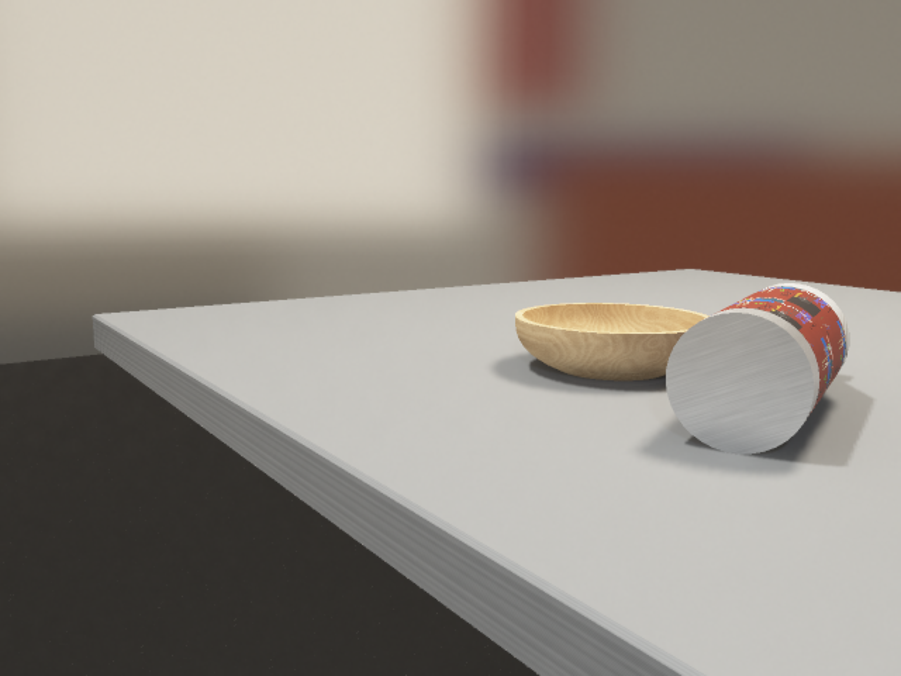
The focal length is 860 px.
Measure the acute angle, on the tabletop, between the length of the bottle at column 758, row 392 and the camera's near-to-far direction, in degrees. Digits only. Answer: 31
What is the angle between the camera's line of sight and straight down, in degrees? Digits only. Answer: 80
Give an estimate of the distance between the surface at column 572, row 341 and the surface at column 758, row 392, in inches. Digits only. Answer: 5
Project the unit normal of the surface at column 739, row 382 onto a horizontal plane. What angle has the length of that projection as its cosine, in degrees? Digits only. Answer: 0
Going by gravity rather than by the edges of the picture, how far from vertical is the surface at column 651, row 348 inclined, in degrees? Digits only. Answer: 11
